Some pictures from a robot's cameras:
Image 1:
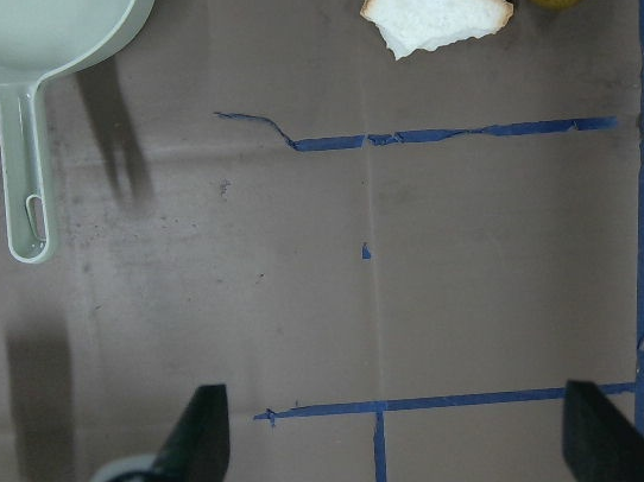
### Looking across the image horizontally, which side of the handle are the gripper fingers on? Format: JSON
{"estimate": "right"}

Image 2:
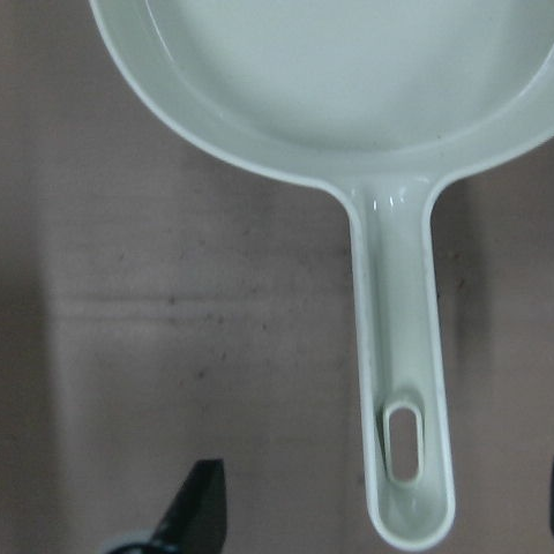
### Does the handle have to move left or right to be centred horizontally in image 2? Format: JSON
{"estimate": "left"}

